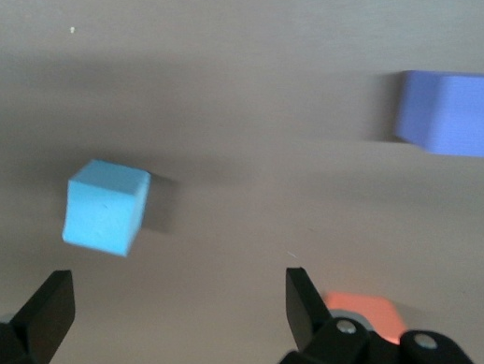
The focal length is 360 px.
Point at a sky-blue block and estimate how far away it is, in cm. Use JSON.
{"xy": [106, 207], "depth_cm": 30.2}
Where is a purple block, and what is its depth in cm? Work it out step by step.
Location: (448, 112)
Endpoints: (447, 155), (452, 75)
Size in the image = √((452 - 447)² + (155 - 75)²) = 80 px
Actual size ≈ 5.9 cm
Distance from the camera = focal length × actual size / size in the image = 360 × 5.9 / 80 = 26.6 cm
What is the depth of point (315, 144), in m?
0.34
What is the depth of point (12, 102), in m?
0.36
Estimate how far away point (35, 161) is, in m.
0.37
